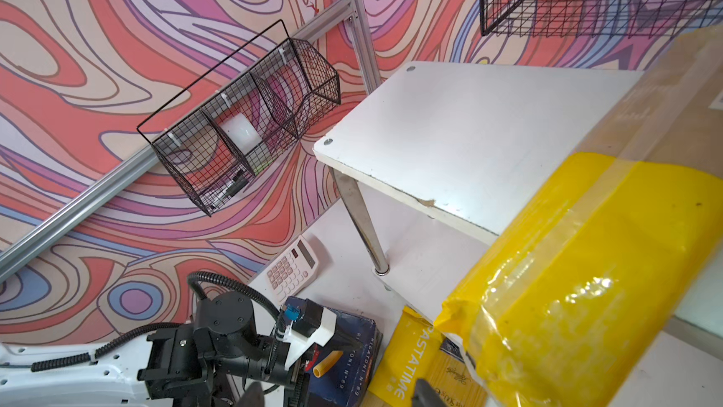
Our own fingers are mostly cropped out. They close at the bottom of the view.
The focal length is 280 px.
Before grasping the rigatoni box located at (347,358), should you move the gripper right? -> Yes
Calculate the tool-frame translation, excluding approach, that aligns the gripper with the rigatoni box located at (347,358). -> 1.1 inches right, 12.0 inches down
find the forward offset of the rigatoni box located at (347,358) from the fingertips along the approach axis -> Roughly 10.9 inches
